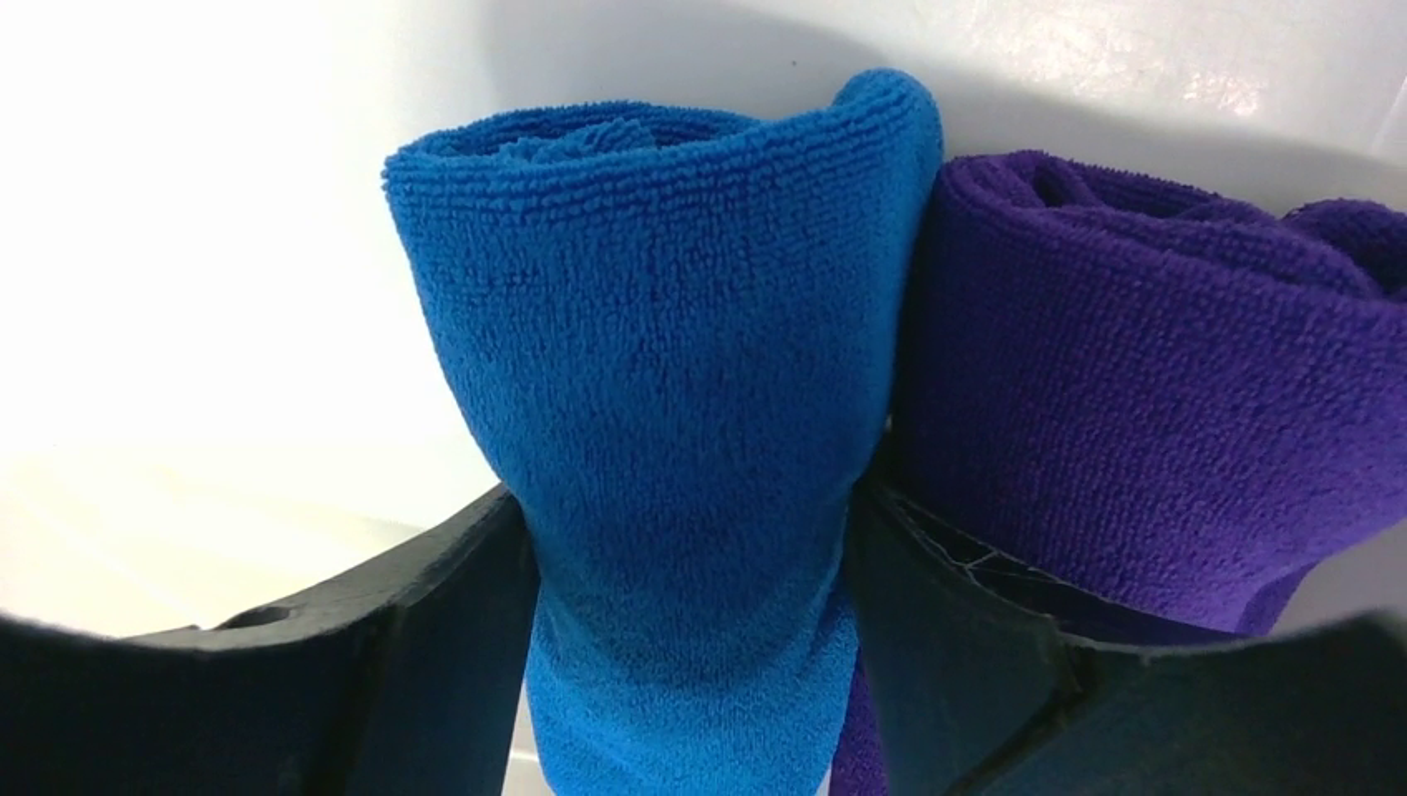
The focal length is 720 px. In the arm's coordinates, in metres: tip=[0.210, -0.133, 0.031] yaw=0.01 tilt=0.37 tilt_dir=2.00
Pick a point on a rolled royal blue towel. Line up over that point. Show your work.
Rolled royal blue towel: at (664, 365)
Where the gripper would land: (692, 481)
Error right in the image ≈ 0.002 m
Error up in the image ≈ 0.047 m
Image right, in the arm's axes = (cos(yaw), sin(yaw)) = (cos(0.01), sin(0.01)) = (1.000, 0.010)
Image up, in the arm's axes = (-sin(yaw), cos(yaw)) = (-0.010, 1.000)
Move = error right · image right + error up · image up = 0.002 · (1.000, 0.010) + 0.047 · (-0.010, 1.000) = (0.002, 0.047) m
Target = tip + move = (0.210, -0.133) + (0.002, 0.047) = (0.212, -0.086) m
Distance to move = √(0.002² + 0.047²) = 0.047 m
Lined up before the move (within 0.02 m)? 0.047 ≥ 0.02, so no
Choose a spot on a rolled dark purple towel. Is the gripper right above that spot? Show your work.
Rolled dark purple towel: at (1145, 382)
Where the gripper would land: (692, 481)
Error right in the image ≈ 0.066 m
Error up in the image ≈ 0.044 m
Image right, in the arm's axes = (cos(yaw), sin(yaw)) = (cos(0.01), sin(0.01)) = (1.000, 0.010)
Image up, in the arm's axes = (-sin(yaw), cos(yaw)) = (-0.010, 1.000)
Move = error right · image right + error up · image up = 0.066 · (1.000, 0.010) + 0.044 · (-0.010, 1.000) = (0.066, 0.045) m
Target = tip + move = (0.210, -0.133) + (0.066, 0.045) = (0.276, -0.088) m
Distance to move = √(0.066² + 0.045²) = 0.080 m
Lined up (within 0.02 m)? 0.080 ≥ 0.02, so no
